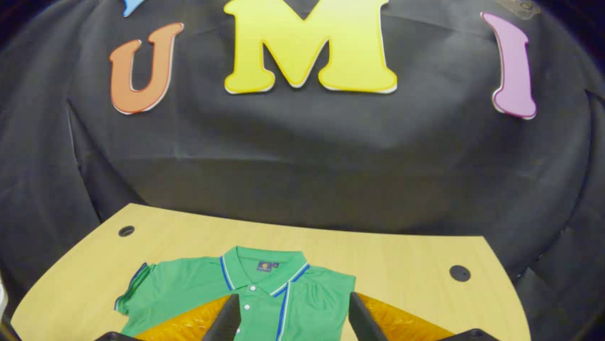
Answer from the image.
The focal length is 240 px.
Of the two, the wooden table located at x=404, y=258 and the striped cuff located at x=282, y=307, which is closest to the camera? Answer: the striped cuff
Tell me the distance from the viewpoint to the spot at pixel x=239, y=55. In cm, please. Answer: 42.7 centimetres
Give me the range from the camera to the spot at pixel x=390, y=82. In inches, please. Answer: 15.5 inches
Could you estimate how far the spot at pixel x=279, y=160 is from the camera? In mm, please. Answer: 495 millimetres
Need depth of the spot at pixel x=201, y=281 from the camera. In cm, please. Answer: 35.3 centimetres
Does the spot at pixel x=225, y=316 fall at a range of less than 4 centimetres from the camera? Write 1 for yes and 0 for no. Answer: 0
